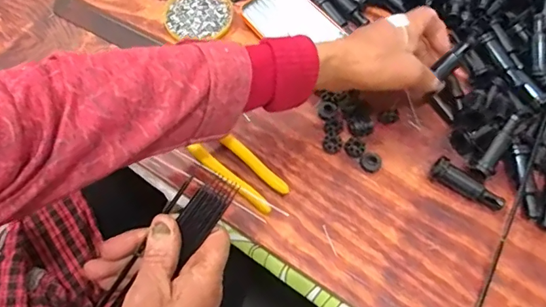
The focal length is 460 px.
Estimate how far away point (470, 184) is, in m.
0.42
